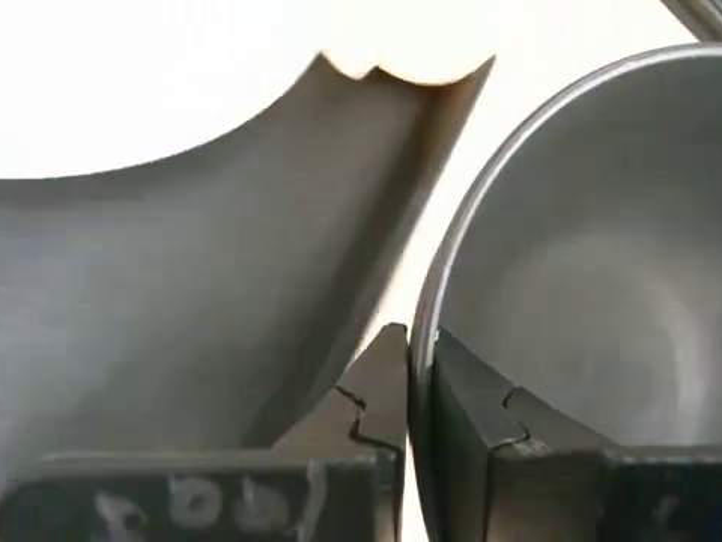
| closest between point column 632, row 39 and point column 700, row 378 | point column 700, row 378 |
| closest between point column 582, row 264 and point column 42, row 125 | point column 582, row 264 |
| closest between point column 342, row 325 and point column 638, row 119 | point column 638, row 119 |
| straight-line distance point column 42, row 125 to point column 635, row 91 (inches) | 7.1 |
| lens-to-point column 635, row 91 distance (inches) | 4.3 |
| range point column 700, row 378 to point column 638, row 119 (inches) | 3.2 |
